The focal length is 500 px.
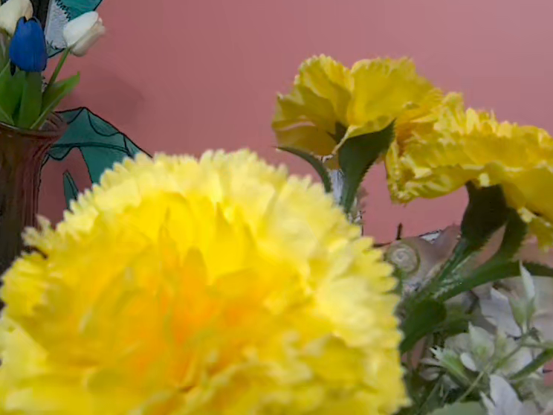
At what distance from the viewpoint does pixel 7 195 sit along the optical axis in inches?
19.05

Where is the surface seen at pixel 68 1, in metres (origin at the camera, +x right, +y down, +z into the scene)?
(-0.288, -0.266, 0.651)

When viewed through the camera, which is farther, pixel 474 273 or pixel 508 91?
pixel 508 91

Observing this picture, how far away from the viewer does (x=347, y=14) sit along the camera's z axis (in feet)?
1.70

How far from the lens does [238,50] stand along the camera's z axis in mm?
565

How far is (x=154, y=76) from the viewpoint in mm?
610

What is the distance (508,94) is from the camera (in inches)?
18.73

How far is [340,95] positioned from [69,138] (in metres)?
0.57

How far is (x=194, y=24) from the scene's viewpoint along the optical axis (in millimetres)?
582

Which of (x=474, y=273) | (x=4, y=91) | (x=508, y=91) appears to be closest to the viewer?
(x=474, y=273)

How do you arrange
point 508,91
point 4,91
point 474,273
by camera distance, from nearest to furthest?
point 474,273, point 4,91, point 508,91

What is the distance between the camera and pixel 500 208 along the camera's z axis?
0.639 ft

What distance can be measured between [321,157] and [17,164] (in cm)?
37.4

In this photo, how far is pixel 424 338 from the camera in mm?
207

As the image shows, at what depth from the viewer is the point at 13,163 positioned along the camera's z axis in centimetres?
46.9

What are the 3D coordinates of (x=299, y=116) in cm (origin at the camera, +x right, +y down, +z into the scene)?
(0.8, -3.7, 22.9)

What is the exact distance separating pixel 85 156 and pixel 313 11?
352 millimetres

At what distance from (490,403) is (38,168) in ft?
1.54

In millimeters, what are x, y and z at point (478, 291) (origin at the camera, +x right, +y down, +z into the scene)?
(70, 29, 205)

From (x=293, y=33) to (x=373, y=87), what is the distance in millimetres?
354

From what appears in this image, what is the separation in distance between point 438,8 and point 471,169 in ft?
1.13
